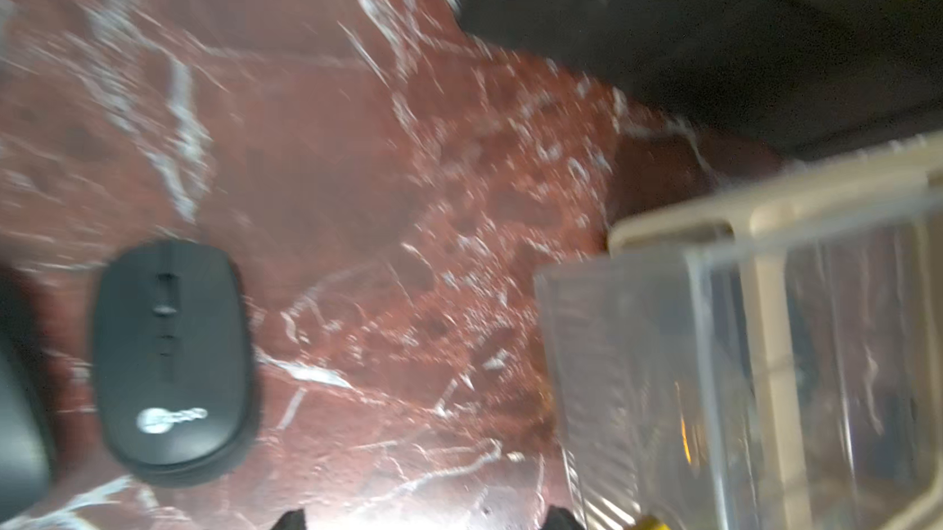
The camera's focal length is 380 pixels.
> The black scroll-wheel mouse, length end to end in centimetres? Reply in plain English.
9.5 centimeters, roughly.
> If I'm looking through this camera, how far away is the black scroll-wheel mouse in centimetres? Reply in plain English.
15.0 centimeters or so.
